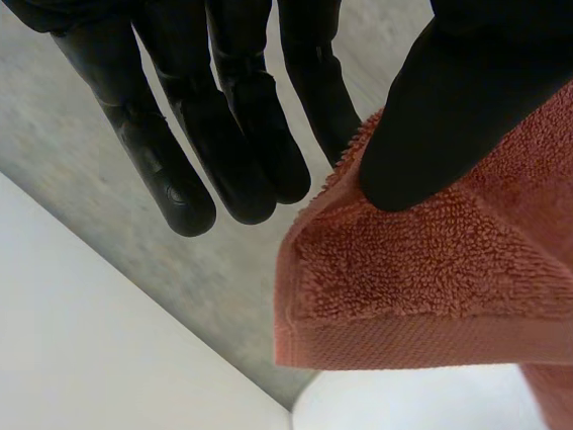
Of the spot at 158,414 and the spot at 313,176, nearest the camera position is the spot at 158,414.
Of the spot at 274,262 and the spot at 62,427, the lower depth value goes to the spot at 62,427.
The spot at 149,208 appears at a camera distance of 75 cm.
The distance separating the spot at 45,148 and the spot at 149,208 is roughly 21 cm.
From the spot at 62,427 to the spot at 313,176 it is 54 cm.
